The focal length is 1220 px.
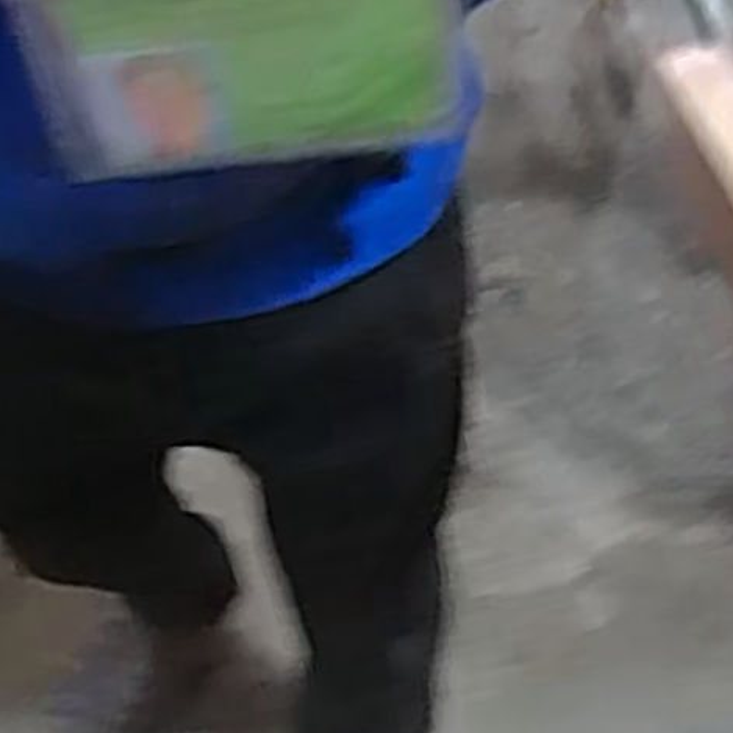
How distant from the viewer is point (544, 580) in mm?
1363

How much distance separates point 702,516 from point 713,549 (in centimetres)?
4.8

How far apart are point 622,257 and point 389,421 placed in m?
1.000

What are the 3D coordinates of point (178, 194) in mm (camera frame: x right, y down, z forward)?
(-69, -63, 445)

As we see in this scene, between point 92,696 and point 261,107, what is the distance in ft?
3.594

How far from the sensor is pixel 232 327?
0.660 meters

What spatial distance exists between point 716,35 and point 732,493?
584 mm

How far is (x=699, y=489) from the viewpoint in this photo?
1.432 m

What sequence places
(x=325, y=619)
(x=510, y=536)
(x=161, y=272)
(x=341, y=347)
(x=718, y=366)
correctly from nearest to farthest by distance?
1. (x=161, y=272)
2. (x=341, y=347)
3. (x=325, y=619)
4. (x=510, y=536)
5. (x=718, y=366)

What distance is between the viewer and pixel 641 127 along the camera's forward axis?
1.727 m

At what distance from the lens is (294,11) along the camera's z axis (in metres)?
0.275

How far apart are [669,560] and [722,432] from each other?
7.87 inches

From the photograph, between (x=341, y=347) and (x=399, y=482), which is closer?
(x=341, y=347)

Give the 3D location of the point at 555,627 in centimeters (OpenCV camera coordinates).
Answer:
(20.5, 28.3, 133.6)

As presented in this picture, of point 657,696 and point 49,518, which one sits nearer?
point 49,518

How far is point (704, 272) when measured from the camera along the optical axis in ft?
5.207

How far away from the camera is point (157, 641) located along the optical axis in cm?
127.8

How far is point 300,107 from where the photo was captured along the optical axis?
0.967ft

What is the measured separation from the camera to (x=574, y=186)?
5.637 ft

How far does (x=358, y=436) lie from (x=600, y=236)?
3.319 feet

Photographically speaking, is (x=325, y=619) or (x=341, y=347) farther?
(x=325, y=619)

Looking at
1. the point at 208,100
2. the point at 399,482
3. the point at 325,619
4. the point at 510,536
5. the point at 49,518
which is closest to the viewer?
the point at 208,100

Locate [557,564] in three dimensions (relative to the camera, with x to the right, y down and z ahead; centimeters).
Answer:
(21.3, 22.2, 137.5)
